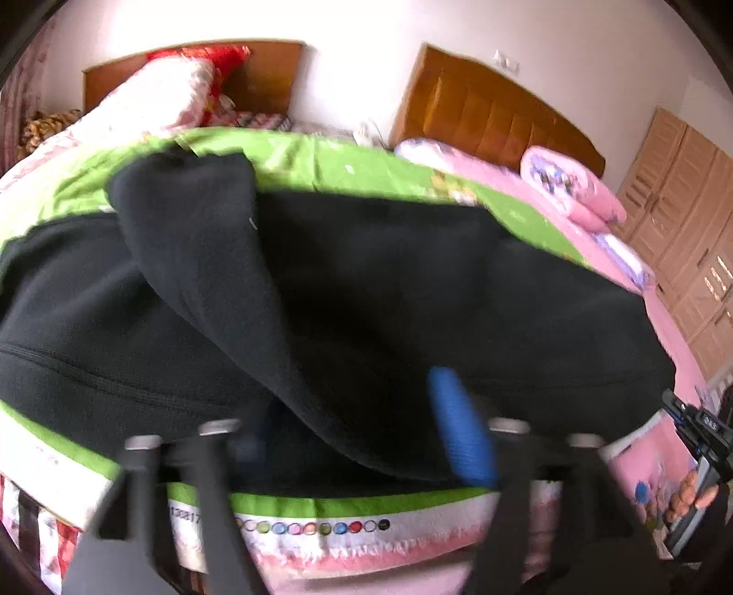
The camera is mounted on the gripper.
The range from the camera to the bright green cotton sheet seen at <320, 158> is 38.3 cm.
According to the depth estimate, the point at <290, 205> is 22.5 cm from the camera.
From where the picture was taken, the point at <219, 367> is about 12.7 cm away.
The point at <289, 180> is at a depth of 29.8 cm.
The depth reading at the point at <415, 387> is 14.2 cm.
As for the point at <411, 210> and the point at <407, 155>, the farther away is the point at <407, 155>.
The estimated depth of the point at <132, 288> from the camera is 13.1 cm.
